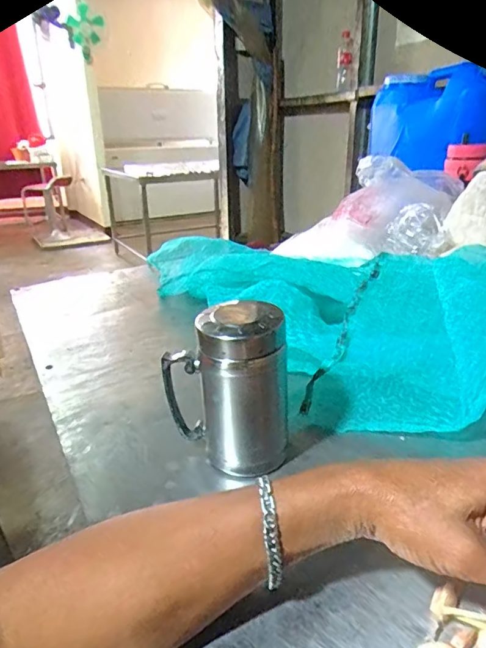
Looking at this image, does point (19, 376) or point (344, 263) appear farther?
point (19, 376)

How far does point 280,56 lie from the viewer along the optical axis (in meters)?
1.804

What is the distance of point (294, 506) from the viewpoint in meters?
0.273

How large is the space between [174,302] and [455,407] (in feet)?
1.585

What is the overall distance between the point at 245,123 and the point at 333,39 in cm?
43.7

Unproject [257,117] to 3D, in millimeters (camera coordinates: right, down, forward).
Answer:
(59, -843, 1852)

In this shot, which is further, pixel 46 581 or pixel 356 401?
pixel 356 401

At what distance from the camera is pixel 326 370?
19.13 inches

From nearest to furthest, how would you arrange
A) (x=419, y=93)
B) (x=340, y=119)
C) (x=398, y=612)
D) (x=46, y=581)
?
(x=46, y=581), (x=398, y=612), (x=419, y=93), (x=340, y=119)

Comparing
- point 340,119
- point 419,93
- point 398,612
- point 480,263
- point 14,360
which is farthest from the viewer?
point 14,360

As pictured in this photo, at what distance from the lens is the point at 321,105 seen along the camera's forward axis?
1.672 metres

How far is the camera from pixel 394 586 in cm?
30.5

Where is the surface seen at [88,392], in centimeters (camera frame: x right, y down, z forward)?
(-18.4, 8.1, 54.3)

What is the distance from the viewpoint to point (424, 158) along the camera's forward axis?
43.73 inches

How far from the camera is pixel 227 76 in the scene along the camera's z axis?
1754 millimetres

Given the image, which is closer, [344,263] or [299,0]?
[344,263]

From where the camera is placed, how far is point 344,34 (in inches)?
59.20

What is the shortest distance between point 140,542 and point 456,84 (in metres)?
1.141

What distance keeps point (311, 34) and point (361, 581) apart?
1912 mm

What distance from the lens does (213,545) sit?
0.877ft

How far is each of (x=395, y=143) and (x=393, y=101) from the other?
10.6cm

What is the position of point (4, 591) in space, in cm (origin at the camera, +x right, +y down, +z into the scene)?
(-13.5, 15.2, 25.7)

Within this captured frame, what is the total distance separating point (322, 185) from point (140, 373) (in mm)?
1299
